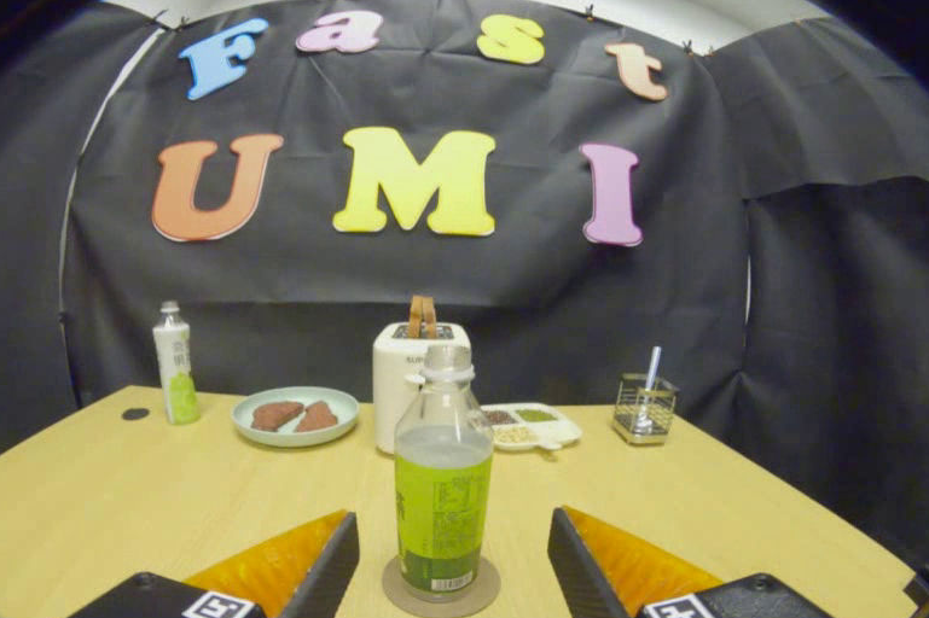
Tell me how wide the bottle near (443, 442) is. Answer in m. 0.055 meters
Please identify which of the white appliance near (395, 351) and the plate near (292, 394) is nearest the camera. the white appliance
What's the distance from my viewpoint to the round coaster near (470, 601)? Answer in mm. 238 millimeters
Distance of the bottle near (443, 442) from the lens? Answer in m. 0.215 meters
